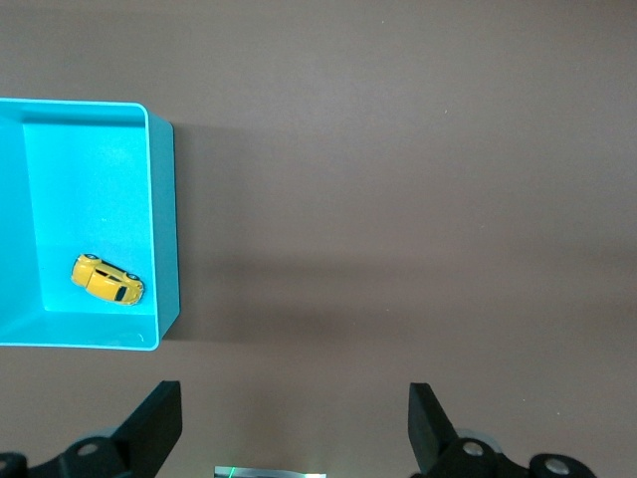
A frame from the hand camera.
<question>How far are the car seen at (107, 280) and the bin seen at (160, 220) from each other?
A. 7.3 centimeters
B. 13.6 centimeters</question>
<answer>B.</answer>
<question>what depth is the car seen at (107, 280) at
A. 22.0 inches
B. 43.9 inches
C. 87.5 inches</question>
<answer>A.</answer>
